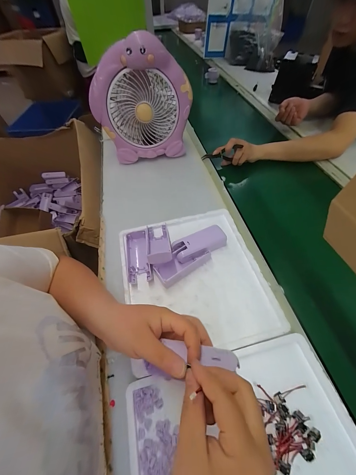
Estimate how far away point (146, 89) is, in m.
0.482
